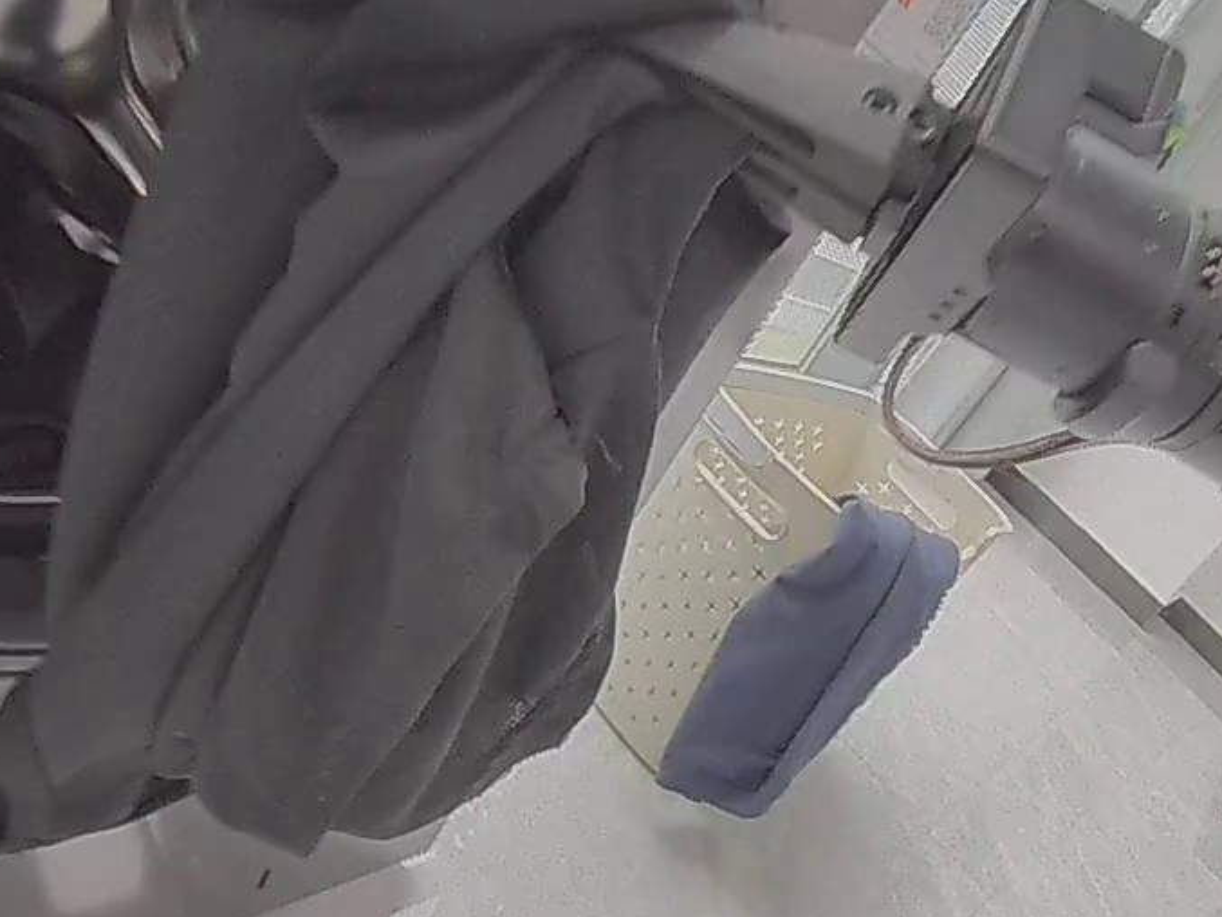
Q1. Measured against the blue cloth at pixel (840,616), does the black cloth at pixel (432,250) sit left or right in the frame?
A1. Left

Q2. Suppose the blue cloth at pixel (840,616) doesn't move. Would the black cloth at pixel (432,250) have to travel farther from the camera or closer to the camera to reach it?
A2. Farther

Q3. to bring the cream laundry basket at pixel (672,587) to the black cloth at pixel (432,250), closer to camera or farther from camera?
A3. Closer

